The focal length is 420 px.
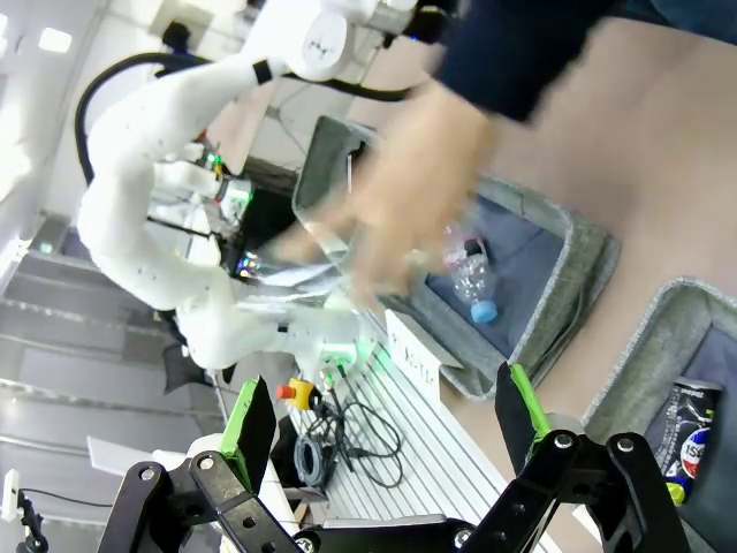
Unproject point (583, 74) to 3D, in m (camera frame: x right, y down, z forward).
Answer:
(0.290, -0.284, 0.468)

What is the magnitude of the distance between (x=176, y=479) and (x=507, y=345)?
46.2cm

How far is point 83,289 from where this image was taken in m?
3.90

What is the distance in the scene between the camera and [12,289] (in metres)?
3.25

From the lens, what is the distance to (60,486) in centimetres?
237.5

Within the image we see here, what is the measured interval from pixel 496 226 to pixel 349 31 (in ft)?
1.04

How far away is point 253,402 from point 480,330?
0.45m

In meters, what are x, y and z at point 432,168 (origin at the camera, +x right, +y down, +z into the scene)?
(0.046, -0.084, 0.295)

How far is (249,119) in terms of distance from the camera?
67.25 inches

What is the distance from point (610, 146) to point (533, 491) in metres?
0.48

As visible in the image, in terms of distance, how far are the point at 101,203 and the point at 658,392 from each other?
2.486 ft

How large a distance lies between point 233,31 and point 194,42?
0.51 metres

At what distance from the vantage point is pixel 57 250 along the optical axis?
4016 mm

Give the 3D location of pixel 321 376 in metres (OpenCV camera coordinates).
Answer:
(-0.114, 0.221, 0.991)

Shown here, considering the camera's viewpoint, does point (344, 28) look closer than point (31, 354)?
Yes

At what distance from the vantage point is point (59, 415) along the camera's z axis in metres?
2.80

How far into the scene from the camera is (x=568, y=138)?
48.2 cm

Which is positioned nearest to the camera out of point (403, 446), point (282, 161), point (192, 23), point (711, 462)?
point (711, 462)

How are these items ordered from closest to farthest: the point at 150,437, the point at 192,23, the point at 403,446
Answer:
the point at 403,446 → the point at 150,437 → the point at 192,23

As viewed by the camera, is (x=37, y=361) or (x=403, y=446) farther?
(x=37, y=361)

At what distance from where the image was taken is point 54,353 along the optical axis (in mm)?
3169

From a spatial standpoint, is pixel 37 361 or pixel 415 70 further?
pixel 37 361

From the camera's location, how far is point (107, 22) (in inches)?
146.05
